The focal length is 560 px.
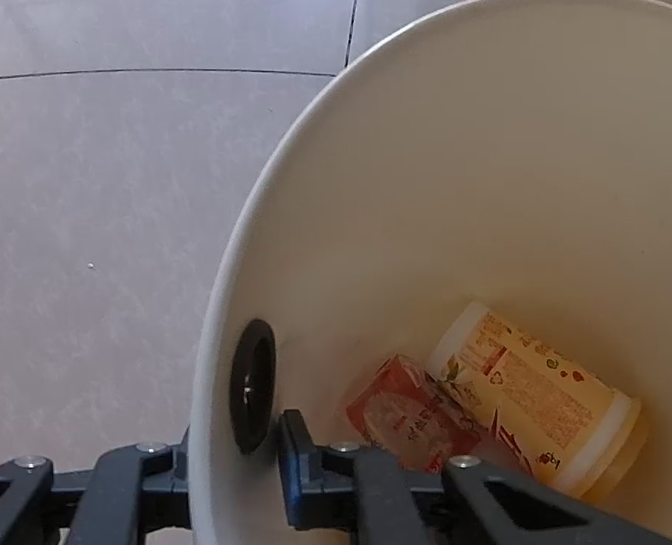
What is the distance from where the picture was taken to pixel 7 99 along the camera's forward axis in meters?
0.482

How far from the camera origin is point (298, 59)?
1.555ft

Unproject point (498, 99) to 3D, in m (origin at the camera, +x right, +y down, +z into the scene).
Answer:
(0.054, -0.055, 0.168)

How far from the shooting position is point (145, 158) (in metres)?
0.442

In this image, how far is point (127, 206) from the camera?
1.391 feet

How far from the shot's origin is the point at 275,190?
4.80 inches

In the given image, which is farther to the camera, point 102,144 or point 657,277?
point 102,144

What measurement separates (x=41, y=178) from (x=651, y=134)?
18.27 inches

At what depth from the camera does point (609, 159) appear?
0.186 m

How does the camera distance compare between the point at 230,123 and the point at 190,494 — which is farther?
the point at 230,123

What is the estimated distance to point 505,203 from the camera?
211 mm

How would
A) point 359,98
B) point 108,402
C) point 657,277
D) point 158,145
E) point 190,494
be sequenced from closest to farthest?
point 190,494
point 359,98
point 657,277
point 108,402
point 158,145

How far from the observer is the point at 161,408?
362 mm

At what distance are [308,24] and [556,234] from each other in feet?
1.199

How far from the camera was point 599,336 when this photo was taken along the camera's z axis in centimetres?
25.6

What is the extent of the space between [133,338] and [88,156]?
180 mm

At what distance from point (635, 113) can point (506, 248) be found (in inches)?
3.42

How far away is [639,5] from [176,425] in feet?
1.156

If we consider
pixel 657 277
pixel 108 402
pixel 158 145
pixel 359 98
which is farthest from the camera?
pixel 158 145

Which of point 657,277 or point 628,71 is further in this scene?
point 657,277

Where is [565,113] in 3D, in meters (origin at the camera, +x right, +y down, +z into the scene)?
(0.080, -0.054, 0.174)

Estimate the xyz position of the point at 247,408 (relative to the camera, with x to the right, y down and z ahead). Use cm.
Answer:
(-1.9, 2.9, 11.6)

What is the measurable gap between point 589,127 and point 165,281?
31.5 centimetres
